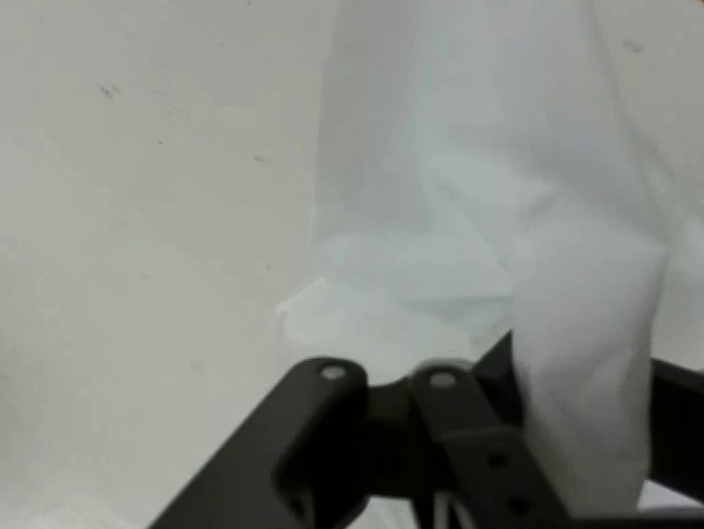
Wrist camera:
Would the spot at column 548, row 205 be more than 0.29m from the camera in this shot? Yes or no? No
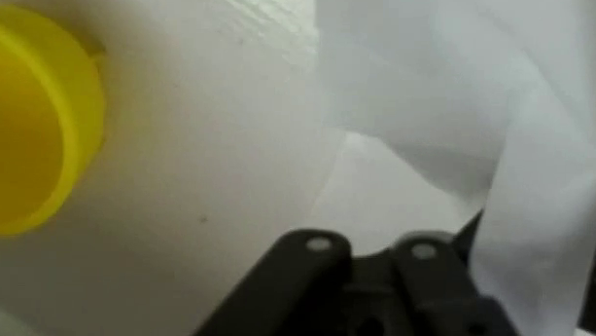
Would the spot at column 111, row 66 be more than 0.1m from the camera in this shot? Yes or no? Yes
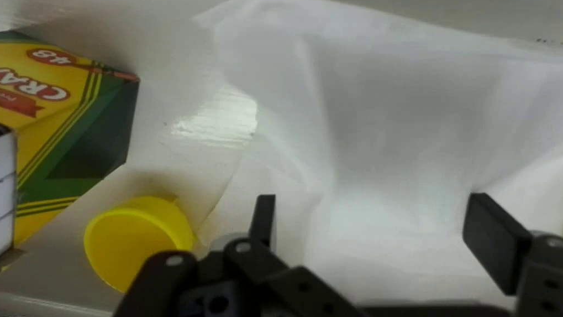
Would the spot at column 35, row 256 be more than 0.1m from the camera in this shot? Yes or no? Yes
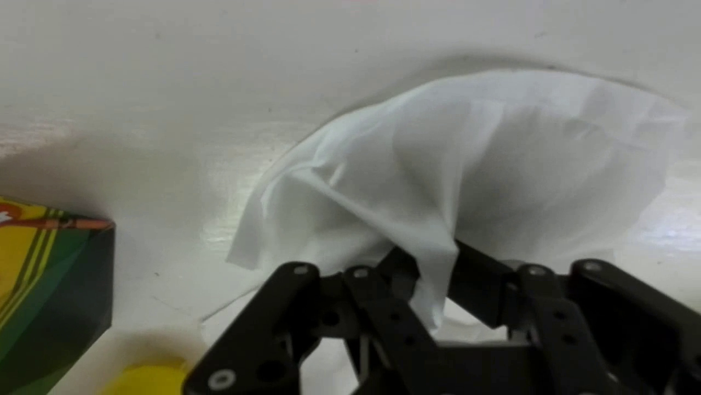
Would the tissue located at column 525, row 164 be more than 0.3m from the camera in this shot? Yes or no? No
